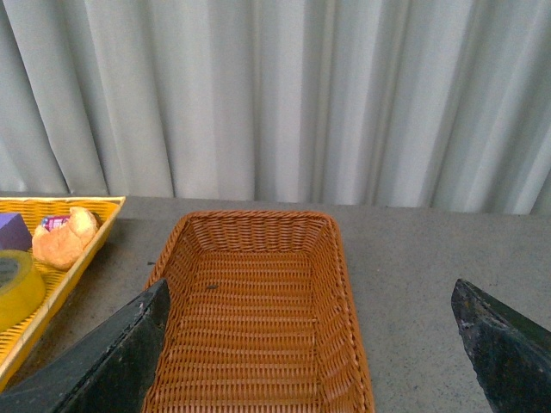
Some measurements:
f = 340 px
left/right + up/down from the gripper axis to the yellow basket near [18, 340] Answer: 26.5 cm to the left, 21.2 cm down
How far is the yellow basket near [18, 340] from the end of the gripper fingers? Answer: 37.2 cm
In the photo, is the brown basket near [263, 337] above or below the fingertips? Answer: below
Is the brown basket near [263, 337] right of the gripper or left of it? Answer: left
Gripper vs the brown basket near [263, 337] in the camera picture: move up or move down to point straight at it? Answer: down
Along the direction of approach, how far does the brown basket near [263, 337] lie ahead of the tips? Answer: 20.0 cm
